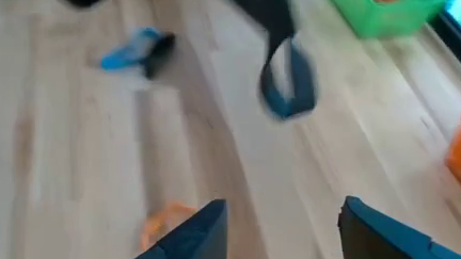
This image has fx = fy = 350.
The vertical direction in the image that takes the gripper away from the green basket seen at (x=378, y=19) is down.
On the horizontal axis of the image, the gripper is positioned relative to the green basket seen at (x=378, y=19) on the left.
